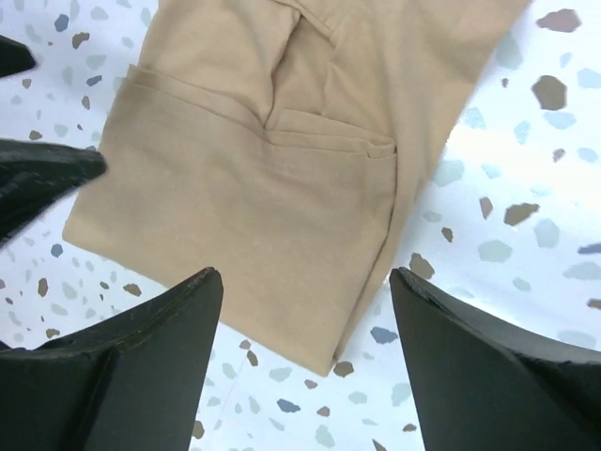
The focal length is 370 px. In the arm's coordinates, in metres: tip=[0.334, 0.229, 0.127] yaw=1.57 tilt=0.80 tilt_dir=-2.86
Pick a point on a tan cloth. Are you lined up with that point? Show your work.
Tan cloth: at (261, 117)
Where the gripper would land if lowered straight down: (351, 240)
Offset right in the picture ≈ -0.064 m
Offset up in the picture ≈ 0.085 m
Picture right, in the arm's axes = (cos(yaw), sin(yaw)) = (cos(1.57), sin(1.57)) = (0.001, 1.000)
Picture up, in the arm's axes = (-sin(yaw), cos(yaw)) = (-1.000, 0.001)
Move = offset right × picture right + offset up × picture up = -0.064 × (0.001, 1.000) + 0.085 × (-1.000, 0.001) = (-0.085, -0.064) m
New position = tip + move = (0.334, 0.229) + (-0.085, -0.064) = (0.249, 0.165) m
Length of the move = √((-0.085)² + (-0.064)²) = 0.106 m
Lined up (within 0.02 m)? 0.106 ≥ 0.02, so no
